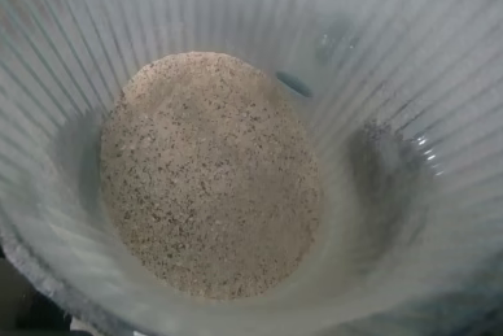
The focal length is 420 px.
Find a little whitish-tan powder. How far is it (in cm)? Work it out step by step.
Position in the image: (210, 170)
Opposite edges: (114, 224), (303, 129)
Apparent span = √((303 − 114)² + (224 − 129)²) = 212 px
True span ≈ 8.0 cm
Depth = focal length × true span ÷ apparent span = 420 × 8.0 ÷ 212 = 15.8 cm
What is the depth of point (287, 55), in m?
0.157
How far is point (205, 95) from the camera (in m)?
0.169
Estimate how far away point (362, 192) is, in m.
0.137
